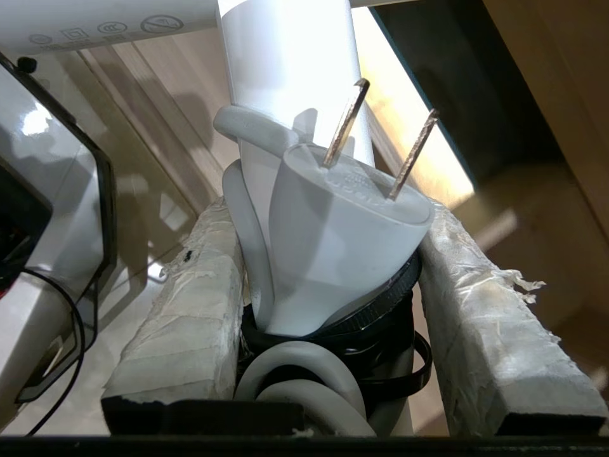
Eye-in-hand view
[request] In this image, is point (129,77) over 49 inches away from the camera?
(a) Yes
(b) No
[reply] b
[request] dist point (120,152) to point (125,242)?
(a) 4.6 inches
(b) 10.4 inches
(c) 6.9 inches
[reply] c
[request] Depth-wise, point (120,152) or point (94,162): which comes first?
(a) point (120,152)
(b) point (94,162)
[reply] b
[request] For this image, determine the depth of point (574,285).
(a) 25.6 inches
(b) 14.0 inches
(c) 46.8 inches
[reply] a
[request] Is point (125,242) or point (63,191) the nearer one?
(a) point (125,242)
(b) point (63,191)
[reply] b
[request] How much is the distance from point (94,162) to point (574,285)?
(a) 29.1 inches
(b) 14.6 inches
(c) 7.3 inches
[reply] a
